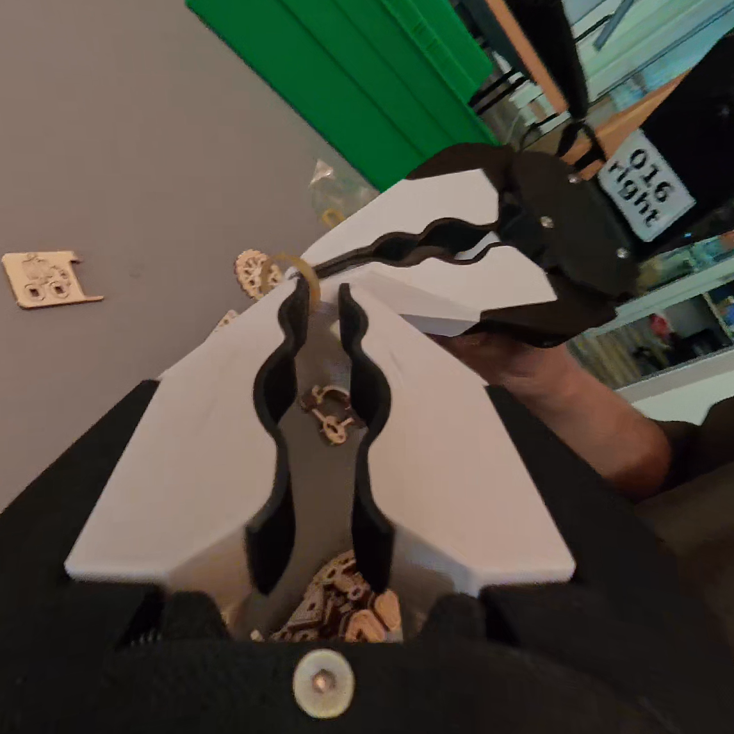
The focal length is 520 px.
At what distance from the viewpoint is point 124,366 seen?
19.8 centimetres

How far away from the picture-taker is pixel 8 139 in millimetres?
193

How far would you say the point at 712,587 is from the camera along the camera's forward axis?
0.875 feet

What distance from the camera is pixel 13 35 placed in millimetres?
213

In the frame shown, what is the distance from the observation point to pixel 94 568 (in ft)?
0.210

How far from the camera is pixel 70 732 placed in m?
0.047

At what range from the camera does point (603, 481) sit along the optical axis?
0.080 metres

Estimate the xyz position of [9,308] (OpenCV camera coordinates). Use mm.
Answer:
(-126, -21, 172)

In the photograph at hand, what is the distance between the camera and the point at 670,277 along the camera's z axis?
4.320 meters

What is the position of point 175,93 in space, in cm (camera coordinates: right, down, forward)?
(-11.3, -16.2, 28.4)

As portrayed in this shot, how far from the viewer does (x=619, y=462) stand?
0.368 metres

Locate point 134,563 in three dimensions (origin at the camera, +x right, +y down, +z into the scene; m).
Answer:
(-0.029, 0.024, 0.065)
